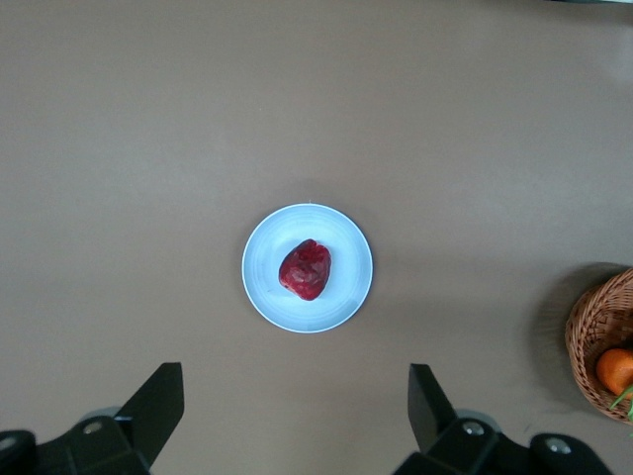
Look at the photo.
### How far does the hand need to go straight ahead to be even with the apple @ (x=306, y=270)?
332 mm

